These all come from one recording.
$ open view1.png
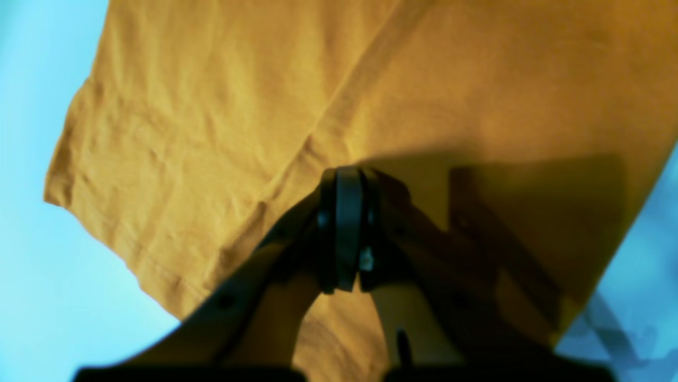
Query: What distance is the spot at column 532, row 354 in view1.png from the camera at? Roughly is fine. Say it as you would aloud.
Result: five centimetres
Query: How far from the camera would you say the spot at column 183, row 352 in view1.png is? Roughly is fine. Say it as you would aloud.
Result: five centimetres
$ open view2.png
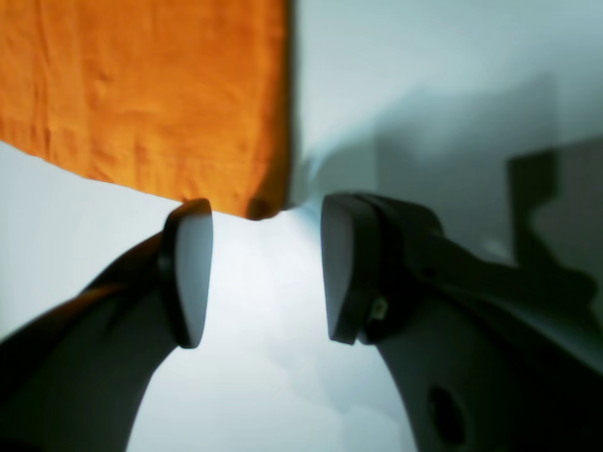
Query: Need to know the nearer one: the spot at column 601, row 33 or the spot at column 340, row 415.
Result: the spot at column 601, row 33
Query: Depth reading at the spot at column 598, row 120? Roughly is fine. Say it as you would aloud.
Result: nine centimetres
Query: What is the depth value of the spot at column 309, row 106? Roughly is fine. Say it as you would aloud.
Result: twelve centimetres
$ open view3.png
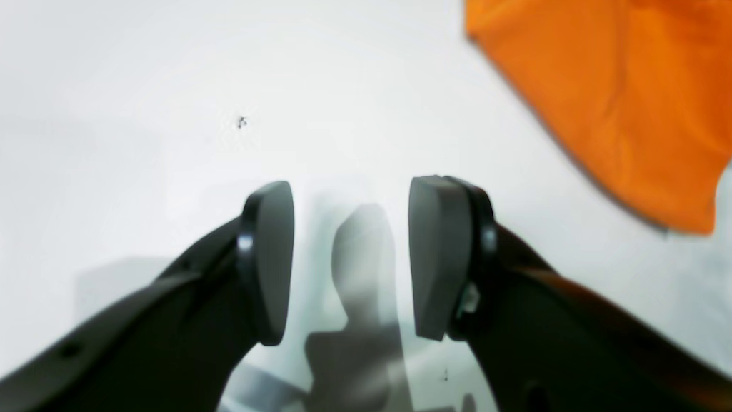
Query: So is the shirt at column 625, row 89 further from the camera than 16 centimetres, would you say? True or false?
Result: true
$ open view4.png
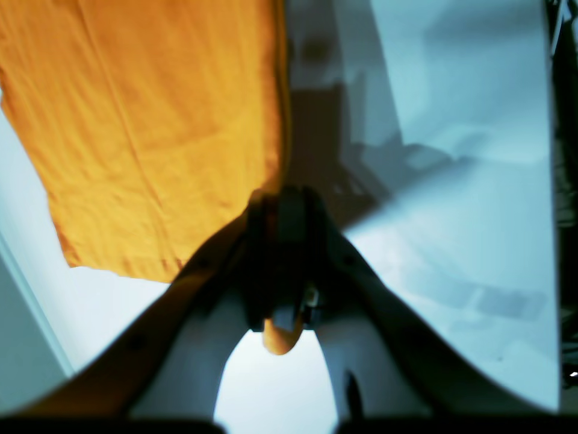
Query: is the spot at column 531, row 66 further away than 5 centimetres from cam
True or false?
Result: true
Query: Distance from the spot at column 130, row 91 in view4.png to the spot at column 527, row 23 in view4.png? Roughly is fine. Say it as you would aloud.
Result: eighteen centimetres
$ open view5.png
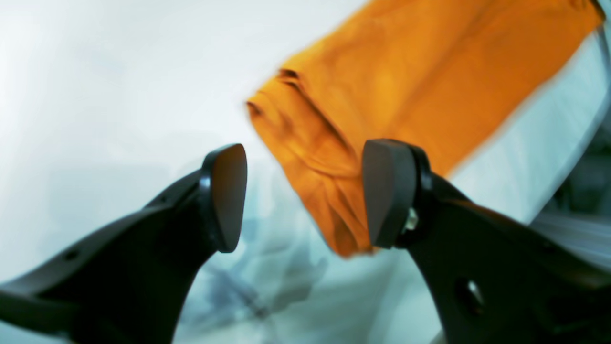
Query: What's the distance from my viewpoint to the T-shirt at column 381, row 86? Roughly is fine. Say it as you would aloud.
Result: twenty centimetres
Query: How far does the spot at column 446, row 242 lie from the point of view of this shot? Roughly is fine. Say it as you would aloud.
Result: seven centimetres
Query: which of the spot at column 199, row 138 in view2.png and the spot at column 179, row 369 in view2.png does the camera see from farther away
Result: the spot at column 179, row 369 in view2.png
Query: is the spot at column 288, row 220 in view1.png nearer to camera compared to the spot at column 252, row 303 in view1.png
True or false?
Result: false
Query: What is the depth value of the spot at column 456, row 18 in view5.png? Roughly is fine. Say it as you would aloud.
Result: twenty-two centimetres
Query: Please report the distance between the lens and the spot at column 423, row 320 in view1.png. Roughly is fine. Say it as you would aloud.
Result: six centimetres
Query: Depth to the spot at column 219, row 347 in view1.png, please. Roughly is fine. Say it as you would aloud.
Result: five centimetres
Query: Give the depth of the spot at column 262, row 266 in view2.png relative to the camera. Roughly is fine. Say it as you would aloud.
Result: fifteen centimetres
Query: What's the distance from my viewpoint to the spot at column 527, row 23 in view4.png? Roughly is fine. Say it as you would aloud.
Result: ten centimetres
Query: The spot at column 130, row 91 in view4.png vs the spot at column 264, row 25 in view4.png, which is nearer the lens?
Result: the spot at column 264, row 25 in view4.png
